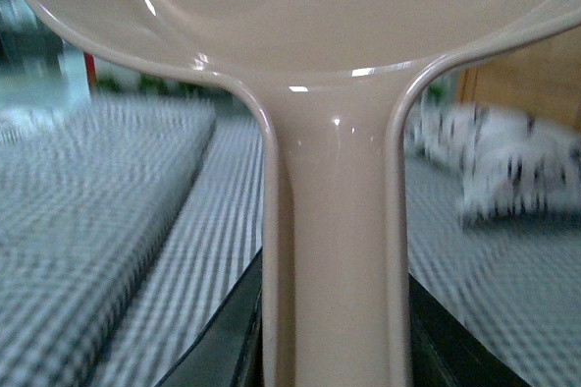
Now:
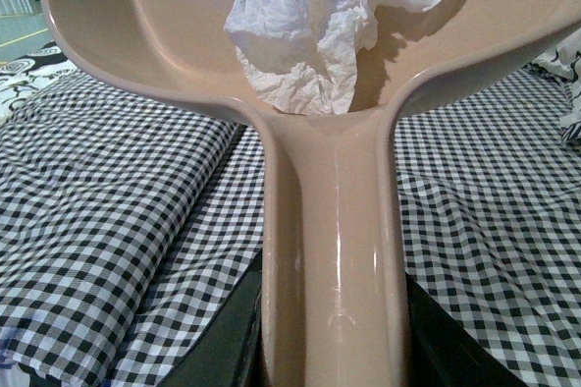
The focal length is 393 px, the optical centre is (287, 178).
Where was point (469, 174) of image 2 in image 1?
hidden
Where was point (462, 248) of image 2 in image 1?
hidden
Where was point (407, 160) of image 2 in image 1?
hidden
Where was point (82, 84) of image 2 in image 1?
[12, 155]
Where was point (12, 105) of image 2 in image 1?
out of view
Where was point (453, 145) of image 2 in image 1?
hidden
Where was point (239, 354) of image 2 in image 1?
on the gripper
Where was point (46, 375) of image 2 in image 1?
out of view
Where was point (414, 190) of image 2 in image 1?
hidden
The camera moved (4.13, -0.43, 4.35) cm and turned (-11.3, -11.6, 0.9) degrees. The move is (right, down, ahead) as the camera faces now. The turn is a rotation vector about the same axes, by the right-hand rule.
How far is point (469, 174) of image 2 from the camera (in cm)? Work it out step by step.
In image 1: hidden, so can't triangulate
Depth by eye ≈ 67.0 cm
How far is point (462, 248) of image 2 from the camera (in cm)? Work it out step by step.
In image 1: hidden, so can't triangulate
Depth by eye ≈ 50.7 cm
